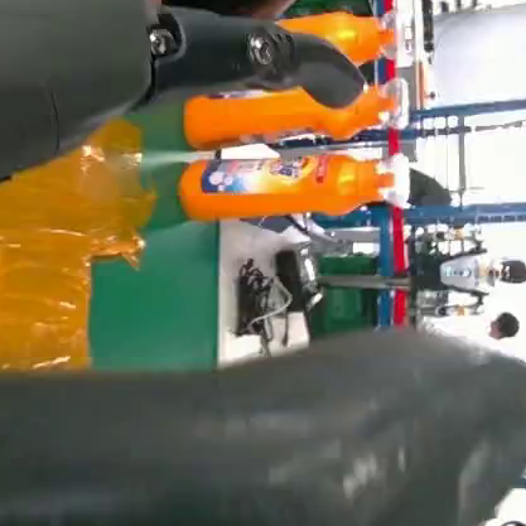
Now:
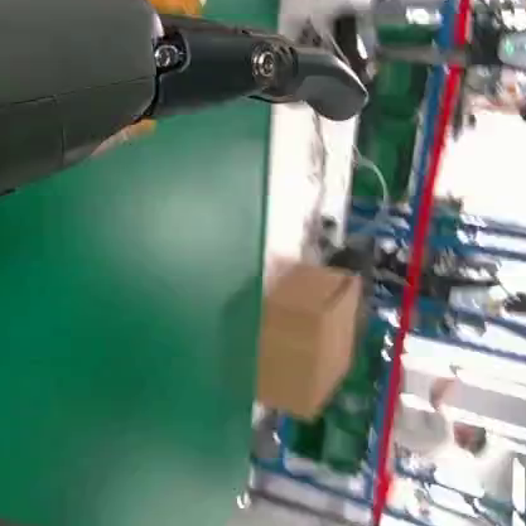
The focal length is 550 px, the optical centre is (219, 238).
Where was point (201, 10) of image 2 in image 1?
[141, 259]
